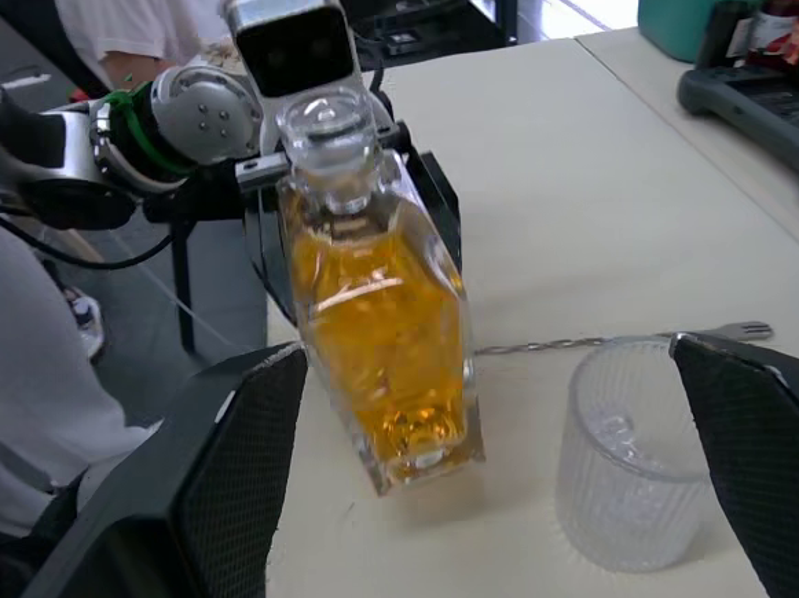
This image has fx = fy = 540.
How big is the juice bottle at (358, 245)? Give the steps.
Physical size ≈ 14.5 cm
Edges: (304, 96), (442, 472)
Size in the image = √((442 − 304)² + (472 − 96)²) = 401 px
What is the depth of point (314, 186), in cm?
15.7
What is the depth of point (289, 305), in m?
0.197
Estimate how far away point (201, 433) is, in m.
0.065
